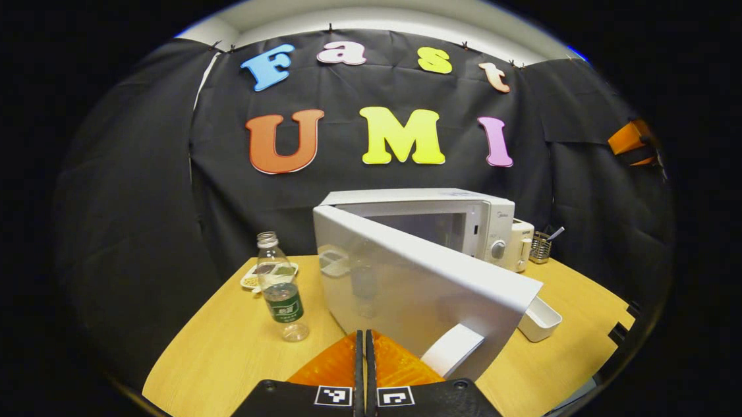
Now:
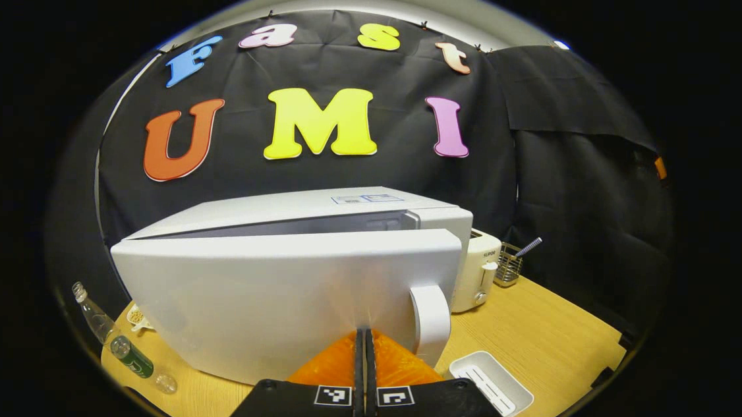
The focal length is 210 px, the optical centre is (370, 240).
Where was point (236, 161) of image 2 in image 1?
[339, 162]
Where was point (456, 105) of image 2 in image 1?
[501, 123]
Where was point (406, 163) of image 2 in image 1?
[467, 170]
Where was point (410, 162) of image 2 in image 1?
[470, 170]
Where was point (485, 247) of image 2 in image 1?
[523, 228]
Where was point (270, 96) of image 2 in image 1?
[361, 112]
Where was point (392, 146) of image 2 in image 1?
[456, 157]
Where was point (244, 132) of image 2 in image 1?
[343, 140]
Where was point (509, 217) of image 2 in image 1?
[547, 216]
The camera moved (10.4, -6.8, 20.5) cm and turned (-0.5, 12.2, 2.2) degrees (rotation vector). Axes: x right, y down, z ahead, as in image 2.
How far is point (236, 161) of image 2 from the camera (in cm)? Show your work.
Match in image 1: (339, 162)
Lens distortion: too large to triangulate
Estimated depth ≈ 46.3 cm
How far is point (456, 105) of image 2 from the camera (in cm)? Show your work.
Match in image 1: (501, 123)
Lens distortion: too large to triangulate
Estimated depth ≈ 61.2 cm
